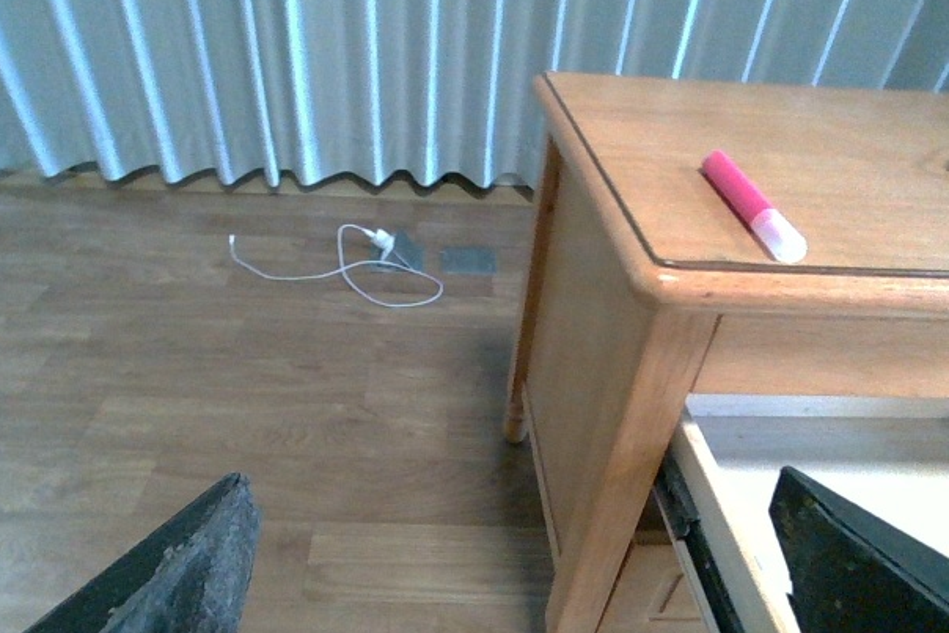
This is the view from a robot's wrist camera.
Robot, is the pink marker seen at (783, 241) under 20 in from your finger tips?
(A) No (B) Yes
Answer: B
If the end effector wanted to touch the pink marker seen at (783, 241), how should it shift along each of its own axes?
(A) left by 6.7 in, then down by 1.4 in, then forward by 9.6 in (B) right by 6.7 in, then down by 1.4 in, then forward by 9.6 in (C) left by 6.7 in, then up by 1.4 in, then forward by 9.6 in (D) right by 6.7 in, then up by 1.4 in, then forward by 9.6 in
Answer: B
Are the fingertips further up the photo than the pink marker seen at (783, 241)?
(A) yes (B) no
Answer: B
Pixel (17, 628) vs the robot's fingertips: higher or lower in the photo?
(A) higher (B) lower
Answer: B
